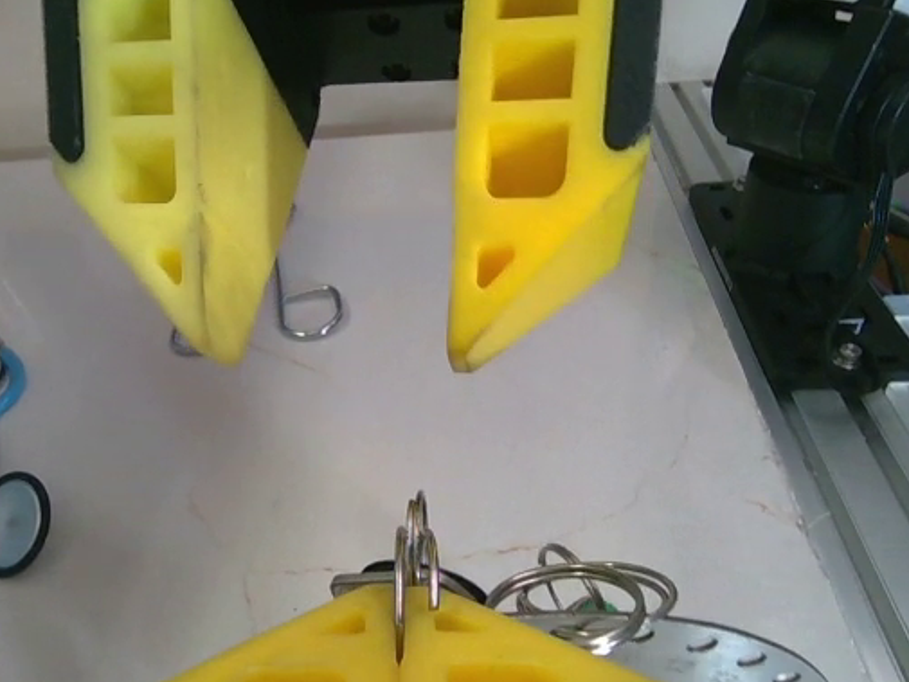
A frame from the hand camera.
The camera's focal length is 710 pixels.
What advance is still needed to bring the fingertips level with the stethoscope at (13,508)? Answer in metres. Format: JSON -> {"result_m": 0.190}
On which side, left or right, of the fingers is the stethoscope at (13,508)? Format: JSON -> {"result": "left"}
